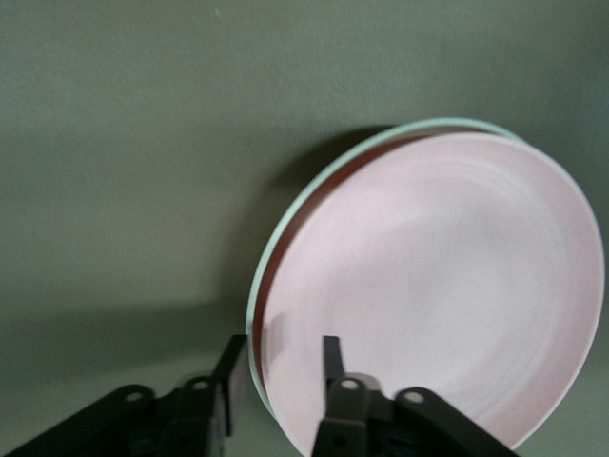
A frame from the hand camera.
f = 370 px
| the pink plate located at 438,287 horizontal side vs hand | right |
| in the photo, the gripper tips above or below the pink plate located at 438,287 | below |
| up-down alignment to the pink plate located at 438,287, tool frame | up 2.9 centimeters |
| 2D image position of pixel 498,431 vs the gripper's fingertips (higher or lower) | lower |
